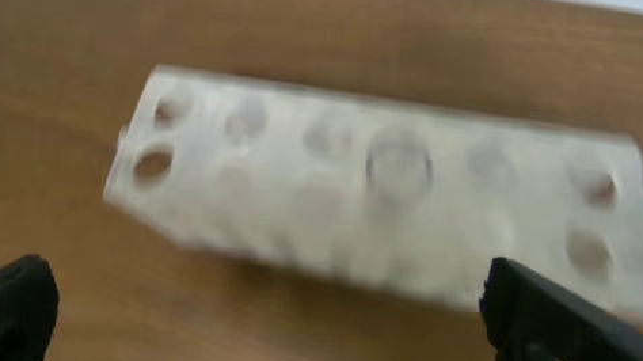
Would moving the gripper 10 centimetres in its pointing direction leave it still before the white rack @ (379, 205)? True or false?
False.
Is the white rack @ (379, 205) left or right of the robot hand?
Right, I think.
